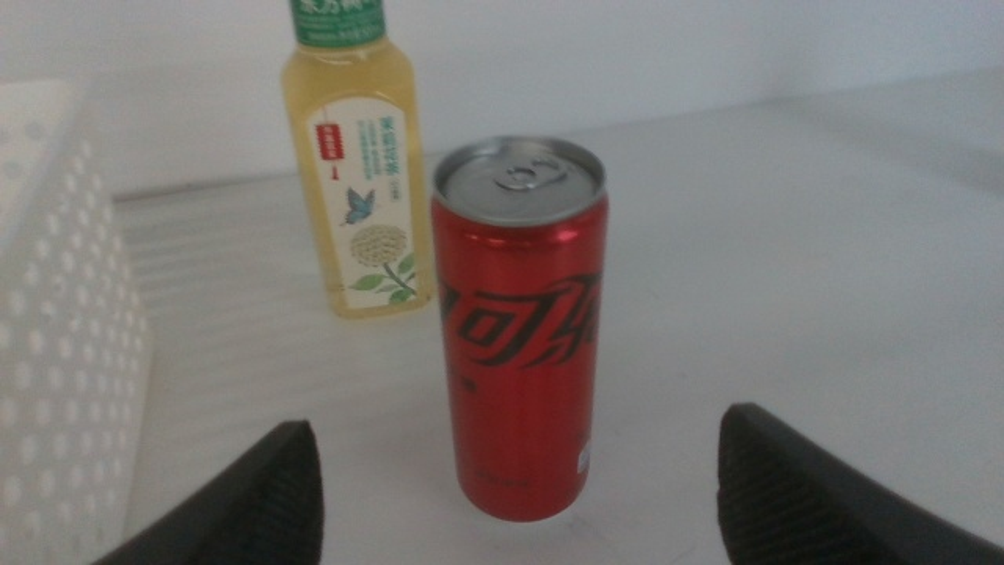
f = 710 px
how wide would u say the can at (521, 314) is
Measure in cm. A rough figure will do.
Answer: 5
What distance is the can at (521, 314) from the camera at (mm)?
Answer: 219
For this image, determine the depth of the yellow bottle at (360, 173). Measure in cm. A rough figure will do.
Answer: 34
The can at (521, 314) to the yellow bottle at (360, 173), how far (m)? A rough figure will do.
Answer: 0.15
